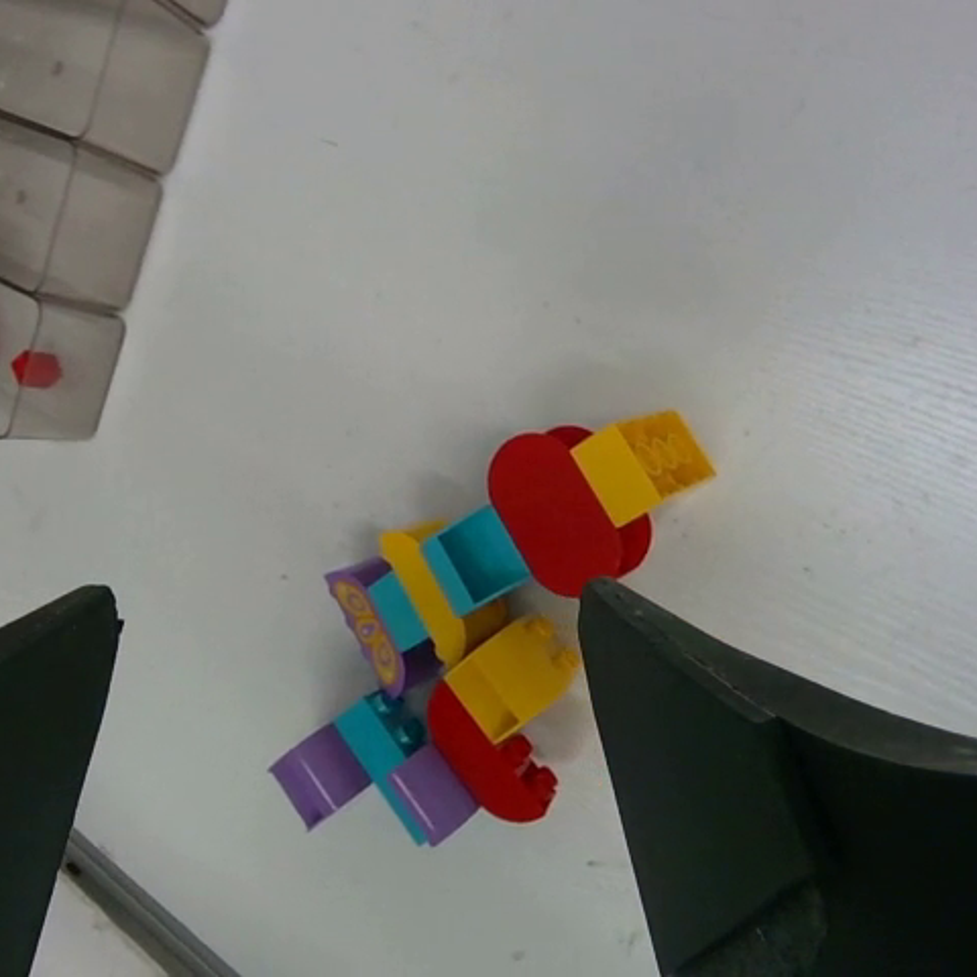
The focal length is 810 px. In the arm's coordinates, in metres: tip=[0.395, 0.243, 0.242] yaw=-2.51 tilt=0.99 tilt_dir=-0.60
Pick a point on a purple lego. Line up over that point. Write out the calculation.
Purple lego: pixel (318, 774)
Where the gripper would land: (562, 559)
Gap right in the image ≈ -0.105 m
Gap up in the image ≈ -0.091 m
Image right, in the arm's axes = (cos(yaw), sin(yaw)) = (cos(-2.51), sin(-2.51)) = (-0.807, -0.590)
Image up, in the arm's axes = (-sin(yaw), cos(yaw)) = (0.590, -0.807)
Move = gap right × image right + gap up × image up = -0.105 × (-0.807, -0.590) + (-0.091) × (0.590, -0.807) = (0.031, 0.135) m
Target = tip + move = (0.395, 0.243) + (0.031, 0.135) = (0.426, 0.378) m
Distance to move = √(0.031² + 0.135²) = 0.139 m
Lined up before moving (within 0.02 m)? 0.139 ≥ 0.02, so no
